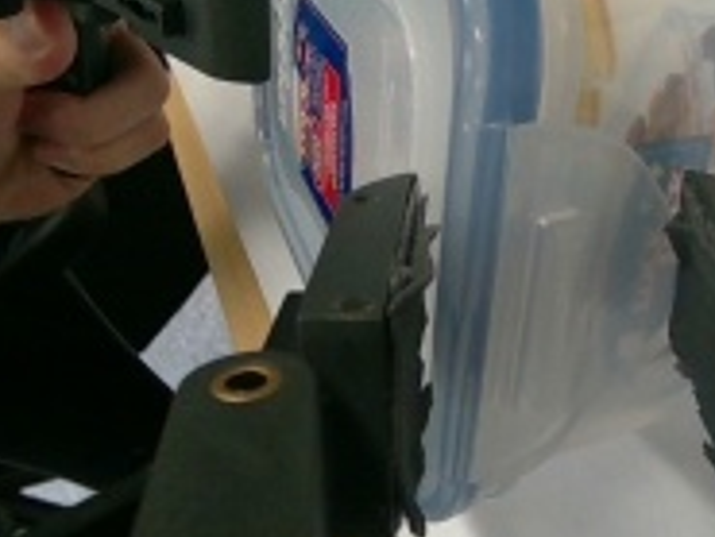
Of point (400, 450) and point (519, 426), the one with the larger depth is point (519, 426).
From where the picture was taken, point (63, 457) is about 20 inches away.
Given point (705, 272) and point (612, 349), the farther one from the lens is point (612, 349).
